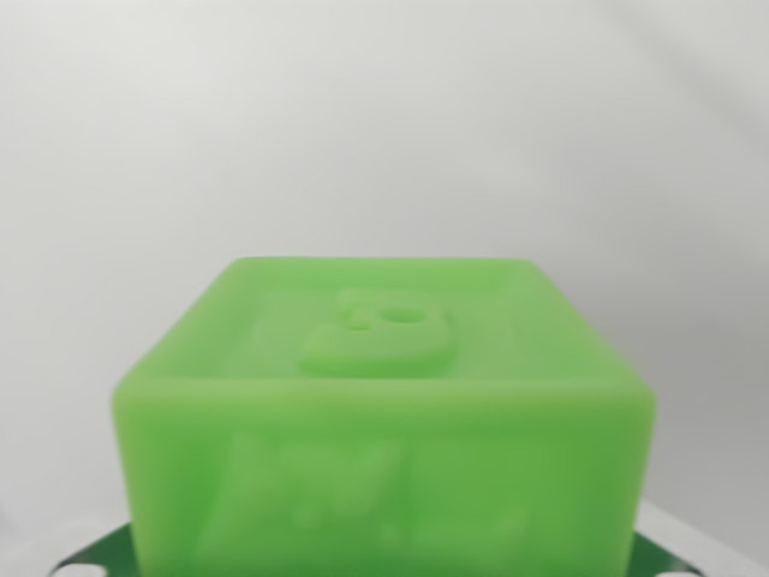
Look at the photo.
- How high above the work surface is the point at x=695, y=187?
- About 0.0 centimeters
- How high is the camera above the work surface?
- About 25.3 centimeters
